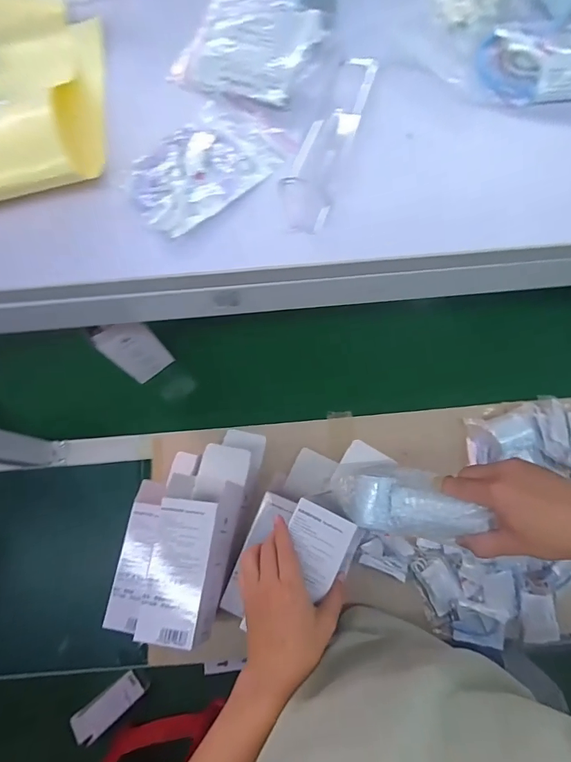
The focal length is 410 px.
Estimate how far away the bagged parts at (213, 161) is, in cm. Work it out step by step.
Endpoints: (144, 221), (265, 121)
True size ≈ 9.9 cm
Size in pixels = sqrt((265 - 144)^2 + (221 - 121)^2) = 157 px
Depth = focal length * true size / size in pixels = 410 * 9.9 / 157 = 25.9 cm
